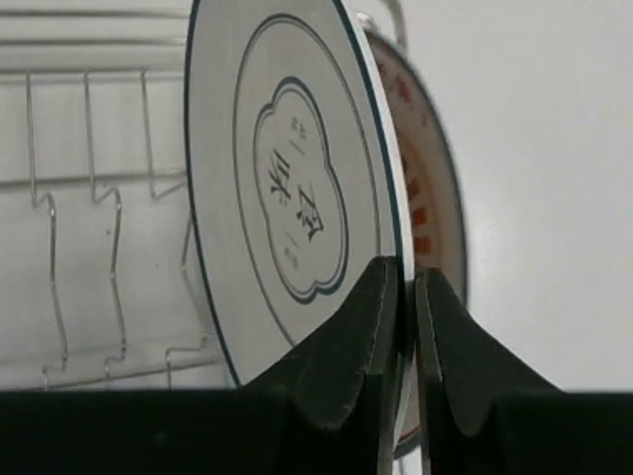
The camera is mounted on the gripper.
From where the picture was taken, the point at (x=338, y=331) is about 10.3 centimetres away.
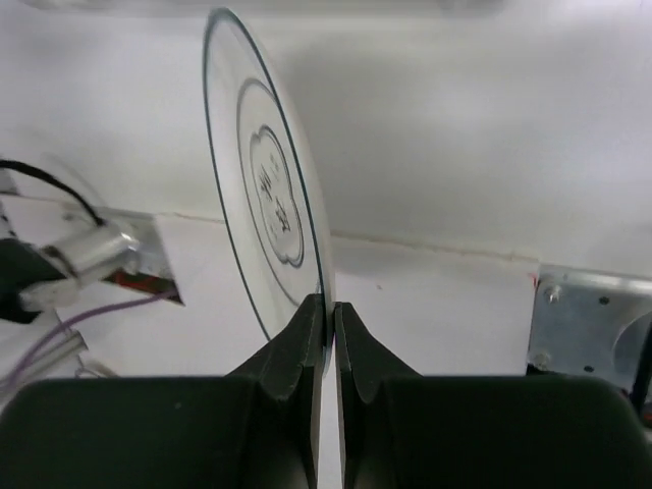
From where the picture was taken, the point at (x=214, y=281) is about 46.2 centimetres away.
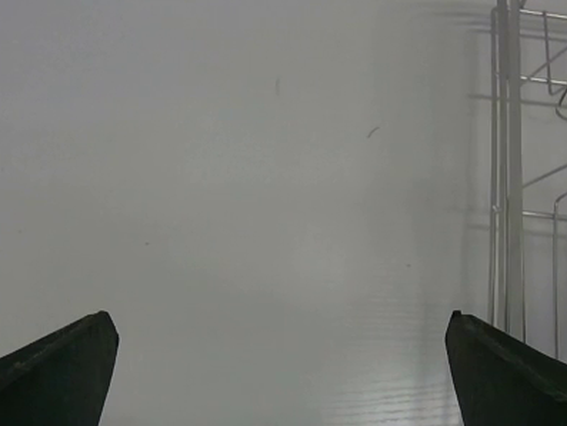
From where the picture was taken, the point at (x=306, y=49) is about 44.9 centimetres away.
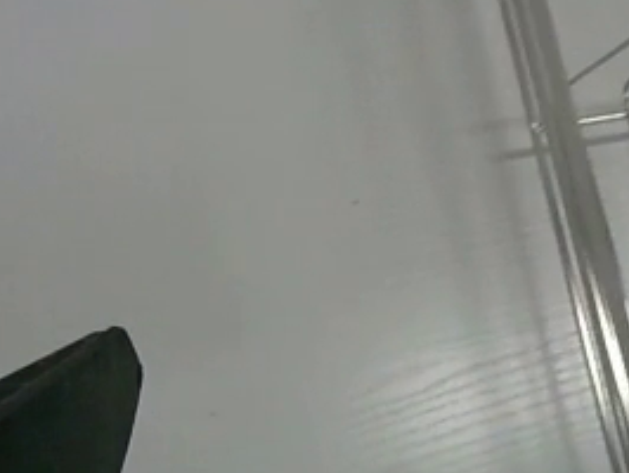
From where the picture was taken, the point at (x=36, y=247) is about 37.5 centimetres away.
